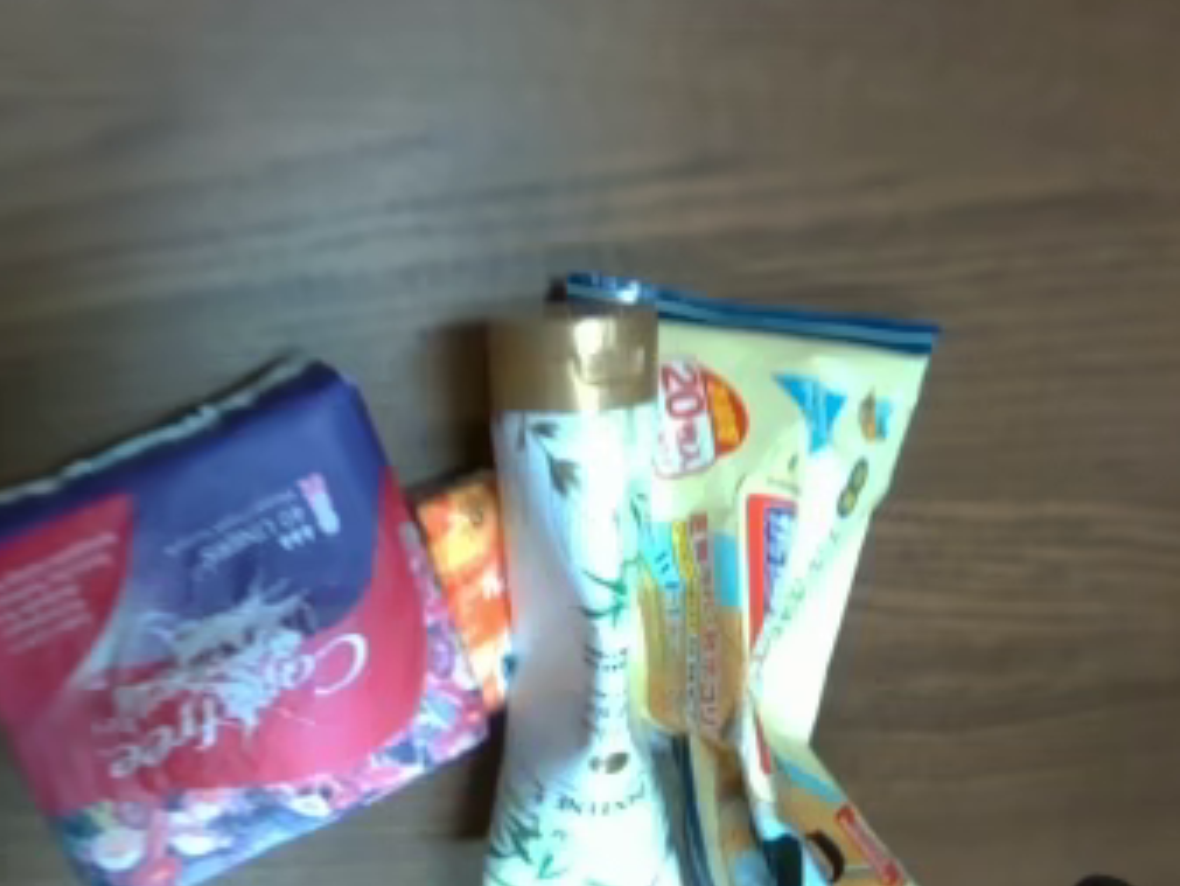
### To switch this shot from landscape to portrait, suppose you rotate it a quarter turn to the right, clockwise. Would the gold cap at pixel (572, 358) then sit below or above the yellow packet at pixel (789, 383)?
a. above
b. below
a.

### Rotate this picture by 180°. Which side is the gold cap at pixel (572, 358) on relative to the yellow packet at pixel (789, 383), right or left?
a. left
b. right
b.

